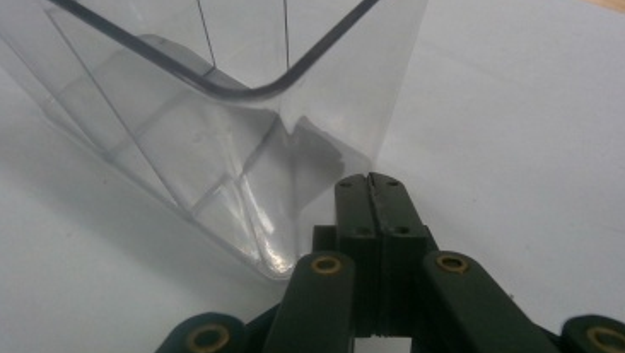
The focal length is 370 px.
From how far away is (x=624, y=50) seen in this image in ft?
0.60

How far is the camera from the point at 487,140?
153 mm

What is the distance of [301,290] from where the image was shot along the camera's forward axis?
63 millimetres

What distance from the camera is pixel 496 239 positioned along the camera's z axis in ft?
0.43

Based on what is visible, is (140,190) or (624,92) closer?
(140,190)

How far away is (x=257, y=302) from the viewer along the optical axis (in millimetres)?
110

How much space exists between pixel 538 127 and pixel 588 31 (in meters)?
0.08

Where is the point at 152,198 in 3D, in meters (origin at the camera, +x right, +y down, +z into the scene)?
(-0.057, 0.008, 0.136)

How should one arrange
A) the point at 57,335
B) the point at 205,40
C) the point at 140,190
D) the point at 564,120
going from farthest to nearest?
the point at 205,40 > the point at 564,120 > the point at 140,190 > the point at 57,335

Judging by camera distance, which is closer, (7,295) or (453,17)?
(7,295)

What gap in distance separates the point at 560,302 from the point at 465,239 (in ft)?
0.12

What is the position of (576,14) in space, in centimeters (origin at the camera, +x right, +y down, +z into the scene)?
(14.6, -9.0, 19.8)

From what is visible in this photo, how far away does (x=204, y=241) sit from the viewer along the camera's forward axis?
0.13 meters

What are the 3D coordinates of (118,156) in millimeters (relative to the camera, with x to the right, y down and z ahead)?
(-63, -7, 125)

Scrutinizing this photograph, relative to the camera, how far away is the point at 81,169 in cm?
14.2

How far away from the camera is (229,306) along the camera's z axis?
0.382ft

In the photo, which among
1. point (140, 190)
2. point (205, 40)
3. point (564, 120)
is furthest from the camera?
point (205, 40)

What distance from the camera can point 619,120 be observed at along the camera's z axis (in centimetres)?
16.0

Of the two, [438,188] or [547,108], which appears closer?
[438,188]

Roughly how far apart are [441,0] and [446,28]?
0.02 meters

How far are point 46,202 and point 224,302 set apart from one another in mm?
75

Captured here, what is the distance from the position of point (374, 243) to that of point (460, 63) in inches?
5.31
